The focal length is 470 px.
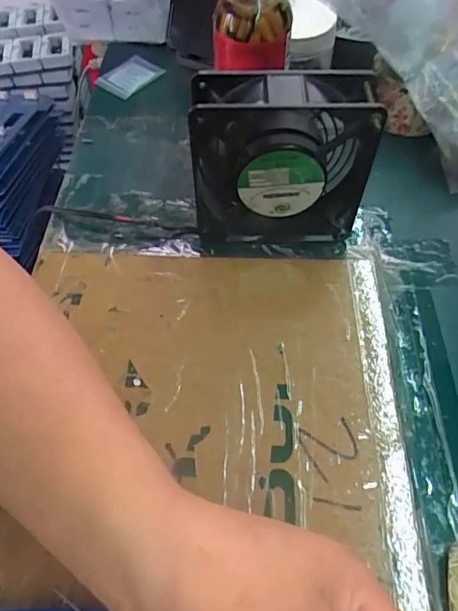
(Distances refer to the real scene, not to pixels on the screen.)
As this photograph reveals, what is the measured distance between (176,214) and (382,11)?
26.7 centimetres

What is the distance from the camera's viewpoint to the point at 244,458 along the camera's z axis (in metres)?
0.28

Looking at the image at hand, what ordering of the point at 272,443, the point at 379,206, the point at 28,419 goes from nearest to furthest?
the point at 28,419
the point at 272,443
the point at 379,206

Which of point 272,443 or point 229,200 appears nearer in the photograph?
point 272,443

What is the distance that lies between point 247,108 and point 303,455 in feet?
0.69

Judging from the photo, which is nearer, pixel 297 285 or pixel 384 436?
pixel 384 436

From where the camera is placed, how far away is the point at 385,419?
29.3 centimetres

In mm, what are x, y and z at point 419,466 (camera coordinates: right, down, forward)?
(113, 95, 278)

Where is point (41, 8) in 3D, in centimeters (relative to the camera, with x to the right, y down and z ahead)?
(-28.9, -45.7, 72.3)

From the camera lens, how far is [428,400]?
0.30 metres

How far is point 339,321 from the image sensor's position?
32.6cm

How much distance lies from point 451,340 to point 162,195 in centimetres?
25.2

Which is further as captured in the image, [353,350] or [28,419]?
[353,350]

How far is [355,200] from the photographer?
34.2 centimetres

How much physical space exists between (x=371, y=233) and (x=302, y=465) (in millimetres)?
195

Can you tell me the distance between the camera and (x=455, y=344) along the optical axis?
31.9 cm

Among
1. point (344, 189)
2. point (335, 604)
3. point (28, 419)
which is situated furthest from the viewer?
point (344, 189)

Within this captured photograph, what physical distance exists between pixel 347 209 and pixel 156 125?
8.66 inches

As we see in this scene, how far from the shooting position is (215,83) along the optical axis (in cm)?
30.3

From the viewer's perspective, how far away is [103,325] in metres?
0.33

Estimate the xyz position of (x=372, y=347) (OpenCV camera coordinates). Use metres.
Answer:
(0.097, 0.028, 0.318)

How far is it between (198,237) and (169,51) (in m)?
0.26

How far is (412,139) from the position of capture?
440mm
